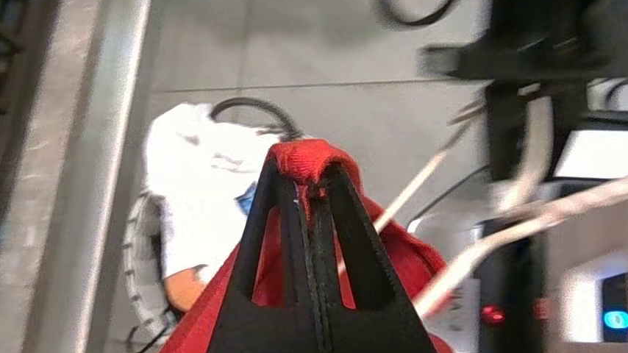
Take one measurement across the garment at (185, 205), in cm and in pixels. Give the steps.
True size: about 22.8 cm
Opposite edges: (162, 264), (218, 122)
Size in pixels = sqrt((218 - 162)^2 + (264 - 122)^2) = 153 px
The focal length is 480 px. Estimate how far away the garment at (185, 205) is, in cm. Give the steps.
Distance = focal length * true size / size in pixels = 480 * 22.8 / 153 = 71.5 cm
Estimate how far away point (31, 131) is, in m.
0.92
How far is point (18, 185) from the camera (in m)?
0.89
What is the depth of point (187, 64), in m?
1.24
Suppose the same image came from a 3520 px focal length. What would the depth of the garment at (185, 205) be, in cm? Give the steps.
Distance = focal length * true size / size in pixels = 3520 * 22.8 / 153 = 524.5 cm
